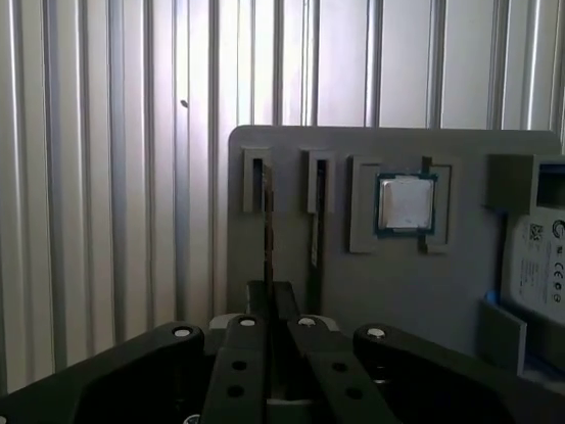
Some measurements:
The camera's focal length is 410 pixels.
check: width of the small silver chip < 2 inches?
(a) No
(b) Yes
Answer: b
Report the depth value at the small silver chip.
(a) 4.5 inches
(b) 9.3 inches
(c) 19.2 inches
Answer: b
